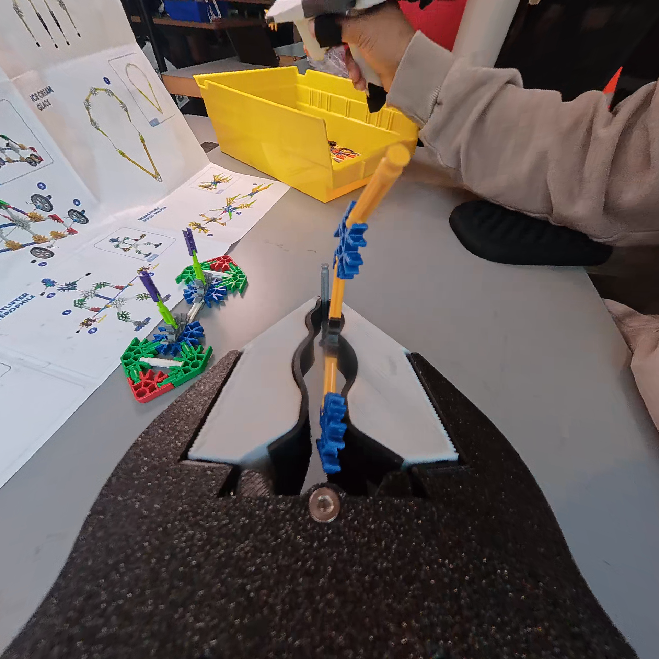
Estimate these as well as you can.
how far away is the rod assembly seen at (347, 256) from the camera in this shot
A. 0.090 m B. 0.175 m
A. 0.090 m
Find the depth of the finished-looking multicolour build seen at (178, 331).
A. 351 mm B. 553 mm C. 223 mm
C. 223 mm
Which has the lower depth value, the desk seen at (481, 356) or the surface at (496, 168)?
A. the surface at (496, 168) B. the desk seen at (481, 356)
B. the desk seen at (481, 356)
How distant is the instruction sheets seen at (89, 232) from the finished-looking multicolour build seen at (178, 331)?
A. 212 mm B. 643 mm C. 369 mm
A. 212 mm
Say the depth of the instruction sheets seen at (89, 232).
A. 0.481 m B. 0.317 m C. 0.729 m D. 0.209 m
B. 0.317 m
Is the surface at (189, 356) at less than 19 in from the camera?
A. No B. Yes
B. Yes
